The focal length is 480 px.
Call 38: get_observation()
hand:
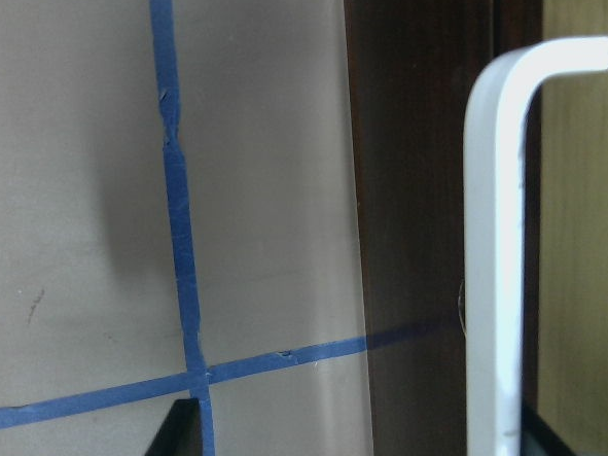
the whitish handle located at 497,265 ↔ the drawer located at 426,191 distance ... 8 cm
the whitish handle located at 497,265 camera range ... 12 cm
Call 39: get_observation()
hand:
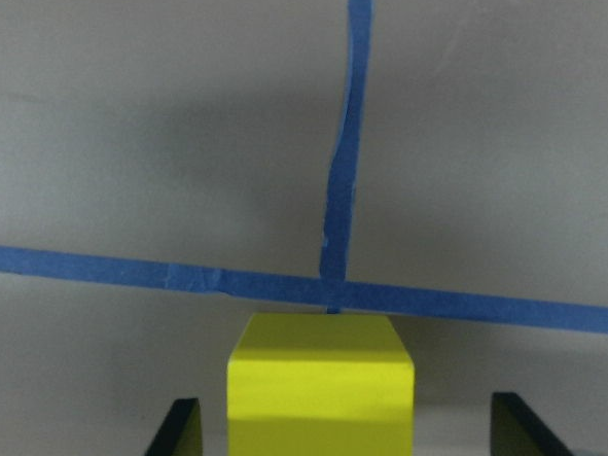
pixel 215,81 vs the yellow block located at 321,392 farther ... Pixel 215,81
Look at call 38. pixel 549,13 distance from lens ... 12 cm
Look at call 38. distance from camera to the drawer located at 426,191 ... 20 cm
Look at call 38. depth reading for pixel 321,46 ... 25 cm
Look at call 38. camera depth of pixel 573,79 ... 12 cm
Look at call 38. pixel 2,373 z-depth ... 22 cm
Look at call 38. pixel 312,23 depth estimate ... 25 cm
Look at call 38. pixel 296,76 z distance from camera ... 25 cm
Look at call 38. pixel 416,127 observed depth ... 20 cm
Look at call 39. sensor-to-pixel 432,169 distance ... 17 cm
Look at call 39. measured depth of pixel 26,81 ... 17 cm
